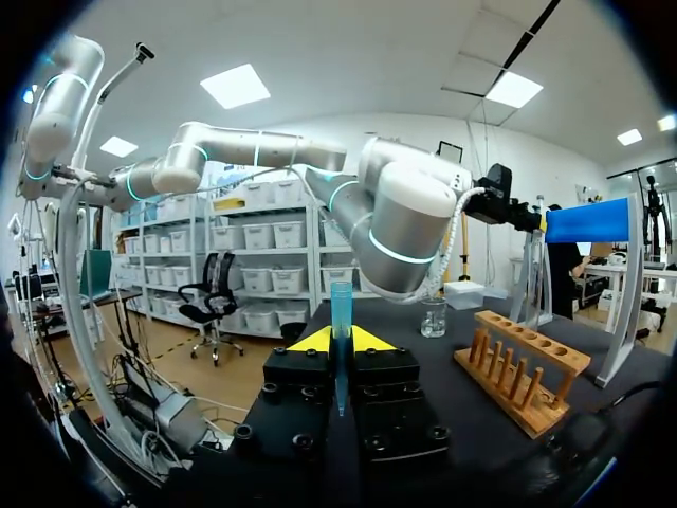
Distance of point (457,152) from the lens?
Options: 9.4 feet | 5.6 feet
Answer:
5.6 feet
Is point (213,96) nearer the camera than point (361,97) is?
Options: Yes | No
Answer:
Yes
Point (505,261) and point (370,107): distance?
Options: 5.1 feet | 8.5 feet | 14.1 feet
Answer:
8.5 feet
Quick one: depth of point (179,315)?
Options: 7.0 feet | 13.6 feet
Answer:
7.0 feet
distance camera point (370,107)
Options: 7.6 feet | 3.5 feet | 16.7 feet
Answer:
7.6 feet
